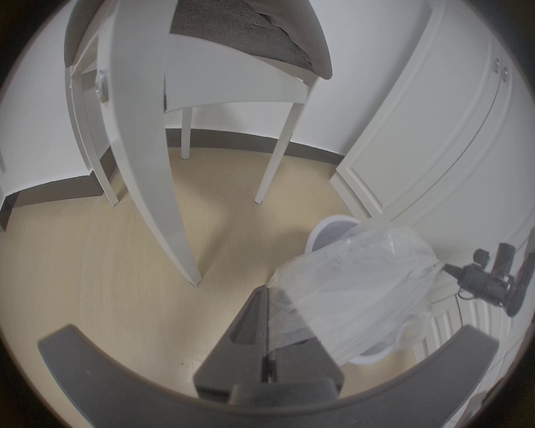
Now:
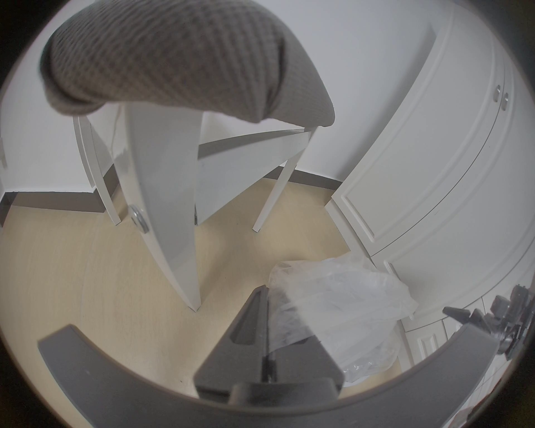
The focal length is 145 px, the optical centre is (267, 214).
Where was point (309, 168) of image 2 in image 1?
[312, 141]
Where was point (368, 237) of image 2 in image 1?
[376, 208]
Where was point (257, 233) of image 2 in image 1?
[259, 205]
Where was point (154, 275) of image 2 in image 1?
[153, 251]
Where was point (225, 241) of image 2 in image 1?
[225, 213]
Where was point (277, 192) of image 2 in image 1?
[277, 157]
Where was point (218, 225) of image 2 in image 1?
[218, 198]
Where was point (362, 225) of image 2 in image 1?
[370, 196]
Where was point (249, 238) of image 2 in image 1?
[251, 210]
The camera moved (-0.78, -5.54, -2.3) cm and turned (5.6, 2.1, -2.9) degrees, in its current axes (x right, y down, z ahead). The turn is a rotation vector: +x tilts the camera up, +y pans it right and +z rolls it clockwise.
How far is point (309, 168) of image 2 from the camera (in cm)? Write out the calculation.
Same point in image 1: (312, 141)
Lens distortion: too large to triangulate
Depth by eye ≈ 86.6 cm
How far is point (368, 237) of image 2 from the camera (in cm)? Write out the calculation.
Same point in image 1: (376, 208)
Lens distortion: too large to triangulate
Depth by eye ≈ 59.7 cm
